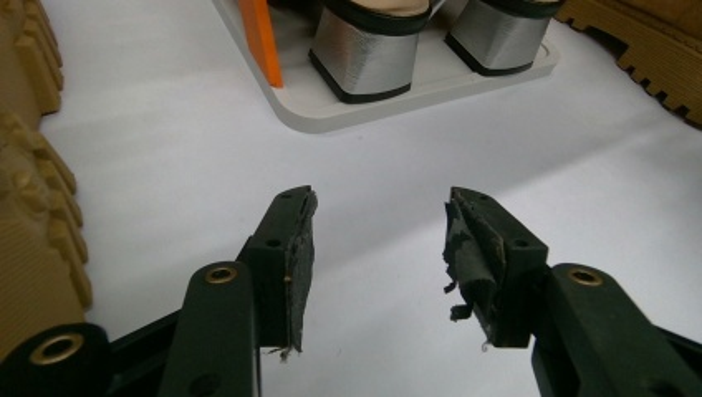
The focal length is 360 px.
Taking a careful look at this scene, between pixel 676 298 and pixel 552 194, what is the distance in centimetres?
8.1

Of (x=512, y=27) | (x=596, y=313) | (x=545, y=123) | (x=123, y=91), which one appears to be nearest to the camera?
(x=596, y=313)

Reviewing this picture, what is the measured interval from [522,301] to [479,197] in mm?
30

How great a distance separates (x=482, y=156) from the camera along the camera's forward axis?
22.3cm

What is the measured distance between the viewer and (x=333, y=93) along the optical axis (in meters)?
0.21

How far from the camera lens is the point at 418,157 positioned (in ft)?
0.69

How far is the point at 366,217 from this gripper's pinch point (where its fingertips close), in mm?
69

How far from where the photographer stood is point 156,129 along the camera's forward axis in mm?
188

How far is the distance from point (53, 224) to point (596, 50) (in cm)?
42.0

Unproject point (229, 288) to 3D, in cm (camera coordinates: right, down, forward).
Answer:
(-2.2, 1.7, 6.6)

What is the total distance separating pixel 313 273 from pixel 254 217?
1.55 inches

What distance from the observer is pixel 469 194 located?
98 millimetres

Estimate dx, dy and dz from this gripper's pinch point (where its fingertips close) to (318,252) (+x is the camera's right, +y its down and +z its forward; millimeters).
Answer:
(-25, 17, 53)

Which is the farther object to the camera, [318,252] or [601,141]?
[601,141]

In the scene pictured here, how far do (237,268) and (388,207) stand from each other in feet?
0.41

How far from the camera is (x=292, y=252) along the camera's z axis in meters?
0.08

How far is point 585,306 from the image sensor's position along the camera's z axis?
0.06 m

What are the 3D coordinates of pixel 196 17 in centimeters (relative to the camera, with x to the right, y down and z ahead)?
(-10.7, -12.6, 24.7)

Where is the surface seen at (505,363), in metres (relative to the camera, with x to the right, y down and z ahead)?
(0.067, 0.071, 0.154)

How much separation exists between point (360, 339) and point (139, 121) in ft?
0.52

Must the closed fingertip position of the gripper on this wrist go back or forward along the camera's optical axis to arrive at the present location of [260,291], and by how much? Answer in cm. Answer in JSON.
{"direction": "back", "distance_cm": 3.9}

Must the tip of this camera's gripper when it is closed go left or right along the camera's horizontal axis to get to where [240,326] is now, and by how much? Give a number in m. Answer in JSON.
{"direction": "left", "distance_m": 0.027}

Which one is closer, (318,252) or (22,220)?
(22,220)

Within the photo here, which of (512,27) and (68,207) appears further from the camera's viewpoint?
(512,27)

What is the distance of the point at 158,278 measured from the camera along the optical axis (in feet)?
0.48

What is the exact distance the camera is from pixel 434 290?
0.17m

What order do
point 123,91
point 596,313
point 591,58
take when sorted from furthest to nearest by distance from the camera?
1. point 591,58
2. point 123,91
3. point 596,313
